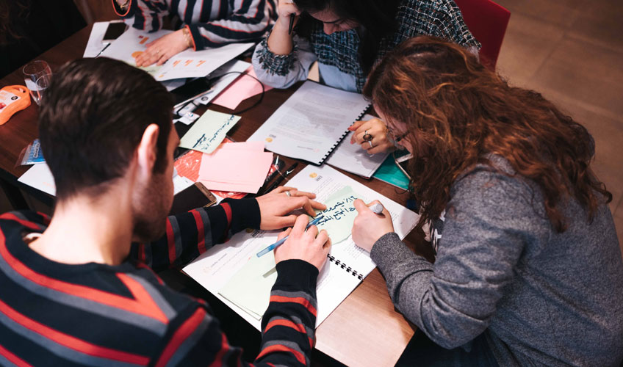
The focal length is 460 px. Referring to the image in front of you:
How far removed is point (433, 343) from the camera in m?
1.15

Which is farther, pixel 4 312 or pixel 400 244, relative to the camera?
pixel 400 244

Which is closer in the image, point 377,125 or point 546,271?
point 546,271

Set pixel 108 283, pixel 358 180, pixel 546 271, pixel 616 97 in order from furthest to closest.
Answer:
pixel 616 97
pixel 358 180
pixel 546 271
pixel 108 283

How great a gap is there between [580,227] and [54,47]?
1.91 metres

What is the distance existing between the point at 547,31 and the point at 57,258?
10.8ft

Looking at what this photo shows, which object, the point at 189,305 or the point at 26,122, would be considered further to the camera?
the point at 26,122

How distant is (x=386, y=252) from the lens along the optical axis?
1062 mm

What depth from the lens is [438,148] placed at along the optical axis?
0.94m

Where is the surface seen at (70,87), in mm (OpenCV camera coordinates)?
(-396, -158, 752)

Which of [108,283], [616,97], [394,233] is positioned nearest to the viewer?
[108,283]

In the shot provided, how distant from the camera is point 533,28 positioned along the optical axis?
3.12 meters

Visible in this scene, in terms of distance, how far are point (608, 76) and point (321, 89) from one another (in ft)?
7.03

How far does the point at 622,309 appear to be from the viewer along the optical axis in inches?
39.2

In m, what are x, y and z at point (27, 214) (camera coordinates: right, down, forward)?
(-0.55, 0.06, 0.88)

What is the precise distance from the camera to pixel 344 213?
121 centimetres

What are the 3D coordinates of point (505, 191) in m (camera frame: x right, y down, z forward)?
(0.36, 0.01, 0.84)

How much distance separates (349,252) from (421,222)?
0.19 m

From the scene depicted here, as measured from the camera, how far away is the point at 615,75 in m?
2.77

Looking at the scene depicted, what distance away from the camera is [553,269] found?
0.92 m

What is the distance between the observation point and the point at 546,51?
116 inches

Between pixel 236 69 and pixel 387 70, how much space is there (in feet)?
2.65

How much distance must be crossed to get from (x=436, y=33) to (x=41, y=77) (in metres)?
1.32
